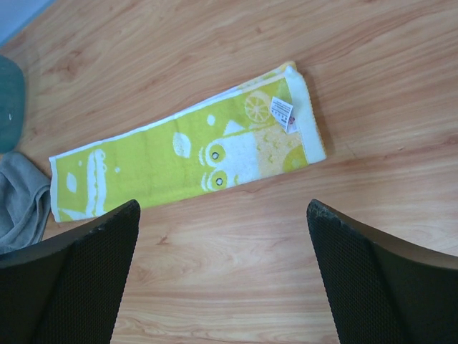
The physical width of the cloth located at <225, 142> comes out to 12.1 centimeters.
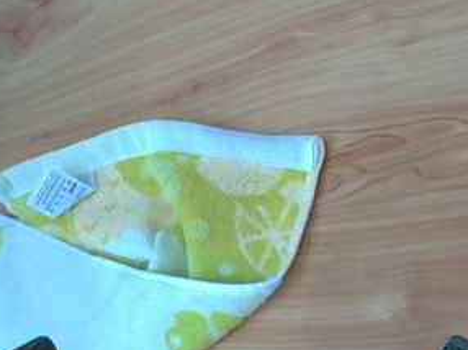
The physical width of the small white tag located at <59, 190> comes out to 2.4 centimeters.
